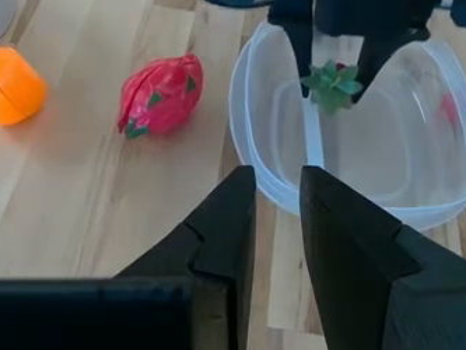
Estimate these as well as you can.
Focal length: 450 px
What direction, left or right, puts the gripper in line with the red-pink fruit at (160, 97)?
I'm going with left.
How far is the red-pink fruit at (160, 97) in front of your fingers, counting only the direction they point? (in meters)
Still 0.190 m.
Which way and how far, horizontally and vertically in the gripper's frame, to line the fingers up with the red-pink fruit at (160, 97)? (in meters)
Shift 0.067 m to the left and 0.038 m down.
